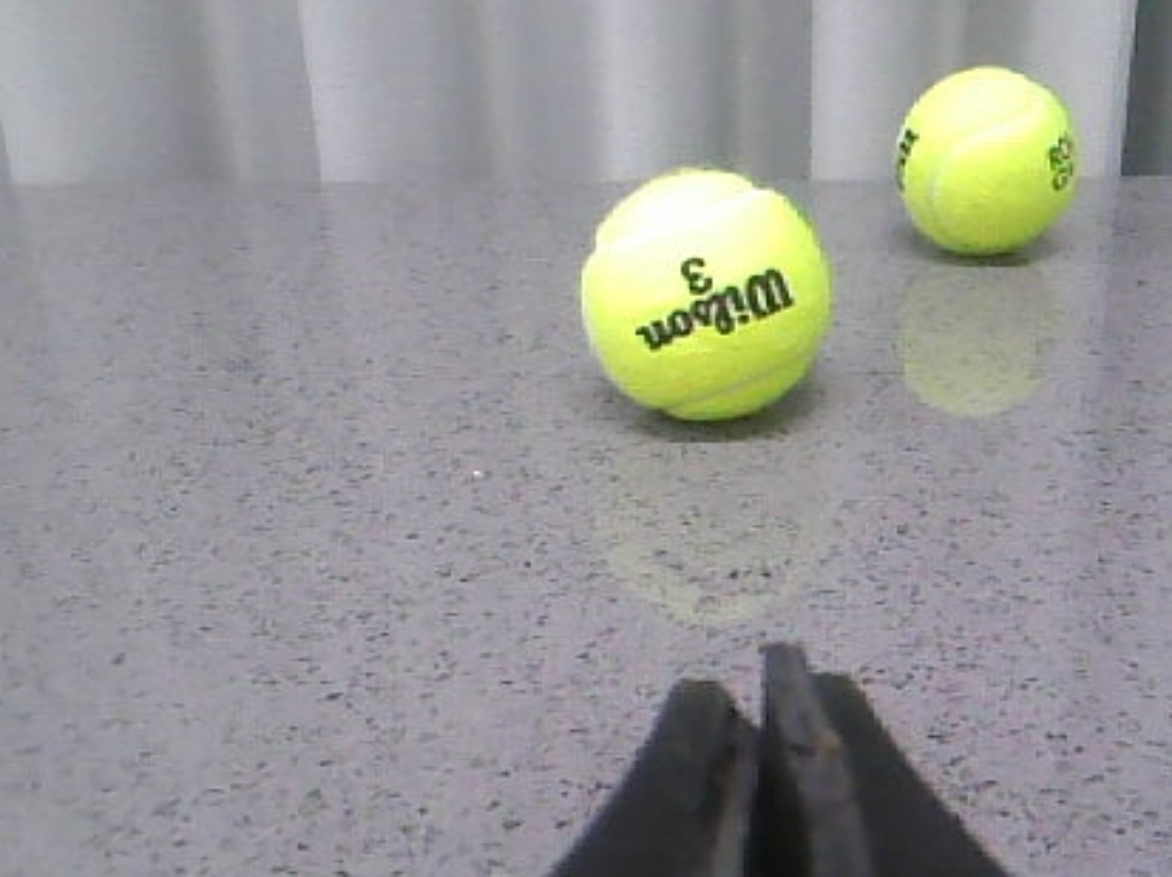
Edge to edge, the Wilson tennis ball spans 69 millimeters.
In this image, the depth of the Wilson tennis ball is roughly 359 millimeters.
